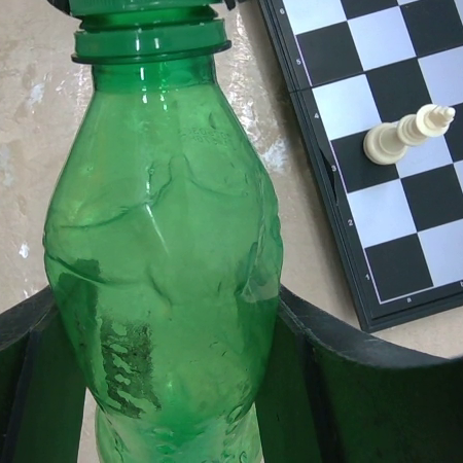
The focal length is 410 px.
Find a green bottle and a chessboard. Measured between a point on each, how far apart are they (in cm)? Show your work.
Green bottle: pixel (164, 244), depth ≈ 7.8 cm
Chessboard: pixel (375, 45), depth ≈ 25.8 cm
Offset across the image ≈ 17.6 cm
Depth offset = 25.8 - 7.8 = 18.0 cm
Distance = √(offset across the image² + depth offset²) = √(17.6² + 18.0²) = 25.2 cm
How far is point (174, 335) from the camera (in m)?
0.08
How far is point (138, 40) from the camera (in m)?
0.07
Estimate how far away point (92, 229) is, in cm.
8.2
